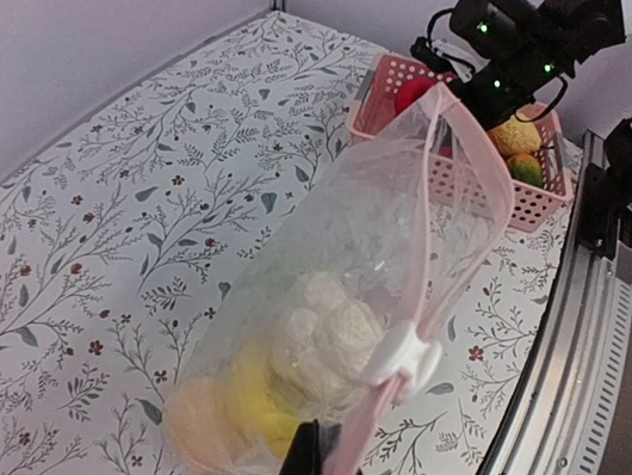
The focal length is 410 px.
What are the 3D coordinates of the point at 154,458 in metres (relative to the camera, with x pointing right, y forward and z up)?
(-0.147, 0.315, -0.202)

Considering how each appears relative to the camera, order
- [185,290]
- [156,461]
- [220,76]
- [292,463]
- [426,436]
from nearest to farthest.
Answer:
[292,463]
[156,461]
[426,436]
[185,290]
[220,76]

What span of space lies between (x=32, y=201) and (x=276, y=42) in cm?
51.9

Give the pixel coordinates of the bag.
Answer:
(359, 260)

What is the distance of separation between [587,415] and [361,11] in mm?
824

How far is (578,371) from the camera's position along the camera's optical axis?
15.09 inches

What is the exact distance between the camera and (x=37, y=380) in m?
0.34

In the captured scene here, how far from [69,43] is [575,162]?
0.84 m

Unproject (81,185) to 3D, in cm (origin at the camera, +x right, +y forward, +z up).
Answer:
(-31.9, 48.8, 6.9)

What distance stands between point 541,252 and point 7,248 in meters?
0.70

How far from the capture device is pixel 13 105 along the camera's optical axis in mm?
458

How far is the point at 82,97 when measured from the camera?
1.839 ft

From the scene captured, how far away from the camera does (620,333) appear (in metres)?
0.41

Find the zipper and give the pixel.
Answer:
[404, 357]

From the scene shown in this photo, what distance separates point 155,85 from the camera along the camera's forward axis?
621 millimetres

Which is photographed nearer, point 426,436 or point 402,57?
point 426,436

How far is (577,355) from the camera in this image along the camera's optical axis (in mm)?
396

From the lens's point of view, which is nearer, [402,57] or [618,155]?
[618,155]

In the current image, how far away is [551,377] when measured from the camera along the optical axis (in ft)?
1.25
